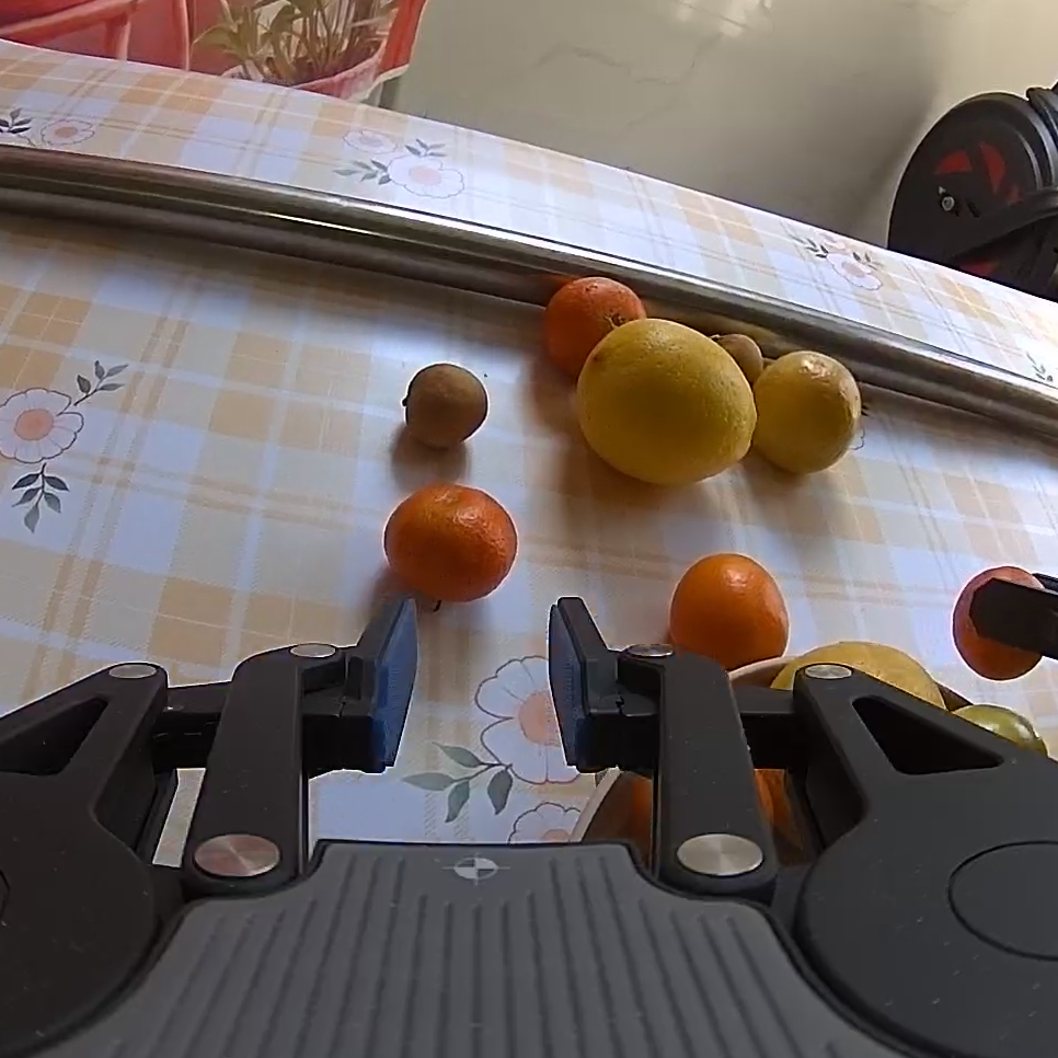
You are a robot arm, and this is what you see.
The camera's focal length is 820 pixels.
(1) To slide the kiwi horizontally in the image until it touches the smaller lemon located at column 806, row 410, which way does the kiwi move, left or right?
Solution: Right.
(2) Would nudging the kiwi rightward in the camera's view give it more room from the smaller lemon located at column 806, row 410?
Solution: No.
